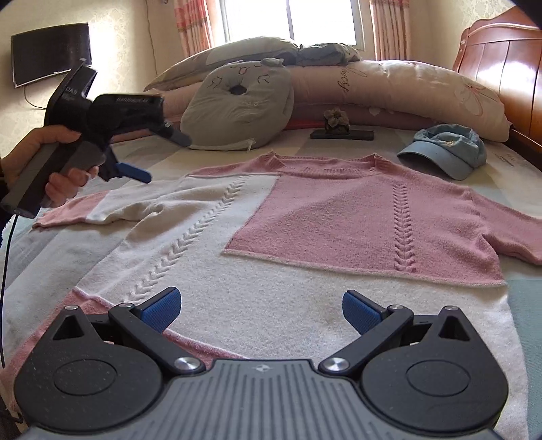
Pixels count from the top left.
How far back from the lens is the spot at (45, 258)? No need to be exact. Don't use digits.
=> thirty centimetres
what is distance of the spot at (256, 232) to the camera
No need to be exact. Don't use digits.
=> twenty-seven centimetres
Which of the two, the spot at (361, 279) or the spot at (121, 47), is further from the camera?
=> the spot at (121, 47)
What is the distance between the camera and the spot at (267, 104)? No need to be exact. Don't use digits.
=> fifty-six centimetres
Which has the lower depth value, the spot at (361, 253) or the spot at (291, 155)?
=> the spot at (361, 253)
The spot at (267, 104) is how far from the spot at (121, 47)? No need to be exact. Don't use digits.
=> two hundred twenty-five centimetres
